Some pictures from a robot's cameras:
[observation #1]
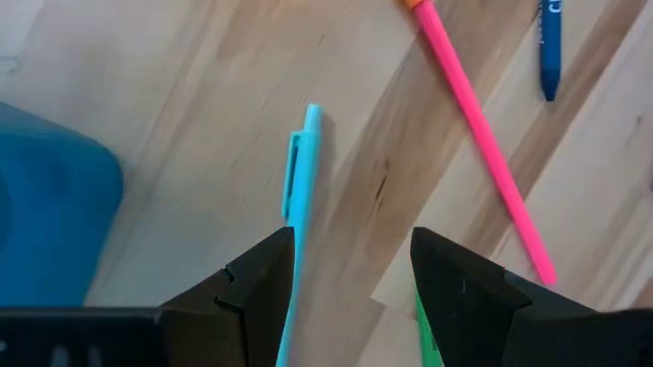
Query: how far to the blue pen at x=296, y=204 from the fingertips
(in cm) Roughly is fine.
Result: 4 cm
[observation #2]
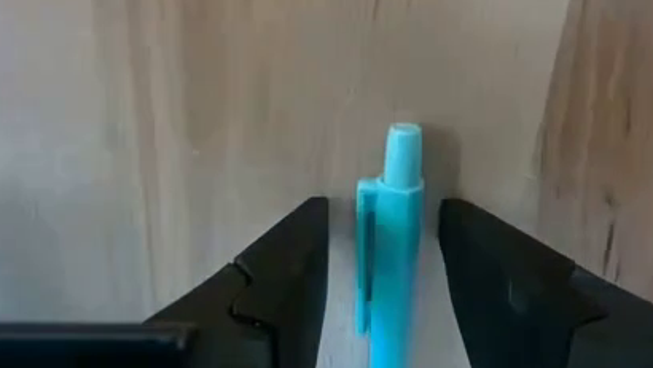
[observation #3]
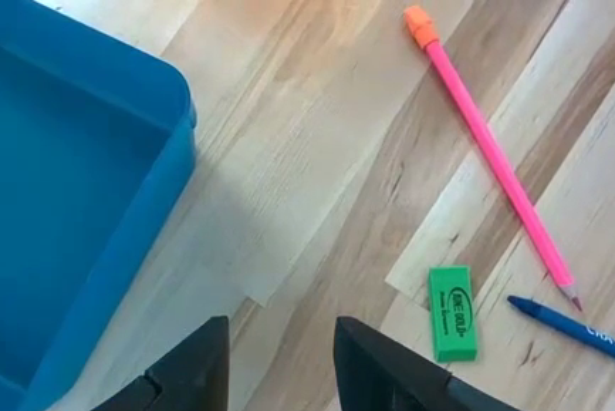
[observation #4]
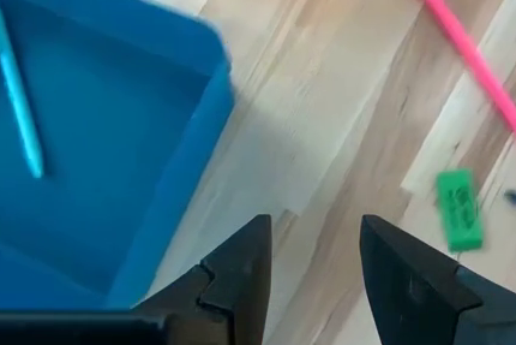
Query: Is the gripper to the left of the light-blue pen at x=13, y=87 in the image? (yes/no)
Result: no
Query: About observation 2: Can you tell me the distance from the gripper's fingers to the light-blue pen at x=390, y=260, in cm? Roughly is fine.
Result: 1 cm
